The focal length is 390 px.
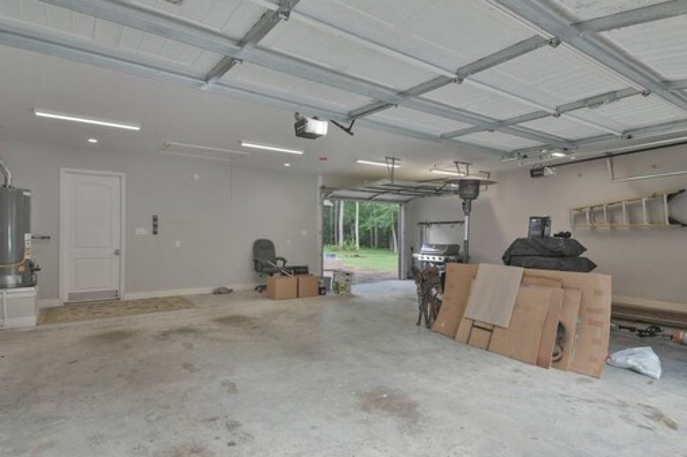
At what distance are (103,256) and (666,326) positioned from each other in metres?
8.59

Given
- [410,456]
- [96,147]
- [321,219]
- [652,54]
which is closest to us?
[410,456]

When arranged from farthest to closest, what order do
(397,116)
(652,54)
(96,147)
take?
(96,147)
(397,116)
(652,54)

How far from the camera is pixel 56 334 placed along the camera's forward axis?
14.6ft

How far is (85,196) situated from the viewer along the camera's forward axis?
20.9 ft

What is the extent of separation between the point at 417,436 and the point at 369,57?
8.24 ft

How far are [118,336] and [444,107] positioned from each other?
442cm

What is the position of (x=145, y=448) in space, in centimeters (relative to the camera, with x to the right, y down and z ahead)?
(-116, 129, 221)

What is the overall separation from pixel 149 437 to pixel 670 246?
7276 millimetres

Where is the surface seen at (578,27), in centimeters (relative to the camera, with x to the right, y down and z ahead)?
(135, -116, 234)

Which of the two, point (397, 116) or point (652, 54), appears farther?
point (397, 116)

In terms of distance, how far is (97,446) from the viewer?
221 centimetres

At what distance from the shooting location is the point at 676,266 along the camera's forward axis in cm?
604

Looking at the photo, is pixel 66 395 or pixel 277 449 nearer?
pixel 277 449

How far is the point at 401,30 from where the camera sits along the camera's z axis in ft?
7.75

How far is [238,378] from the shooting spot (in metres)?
3.32

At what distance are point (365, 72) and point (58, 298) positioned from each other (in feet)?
20.1

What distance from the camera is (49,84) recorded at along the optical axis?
352 cm

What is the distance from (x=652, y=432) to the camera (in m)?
2.62

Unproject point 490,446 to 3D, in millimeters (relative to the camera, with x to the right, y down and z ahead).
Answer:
(882, 1320, 2362)

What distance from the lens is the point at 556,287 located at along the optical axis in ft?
13.6

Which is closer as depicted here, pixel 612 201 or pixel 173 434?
pixel 173 434

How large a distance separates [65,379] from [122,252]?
153 inches
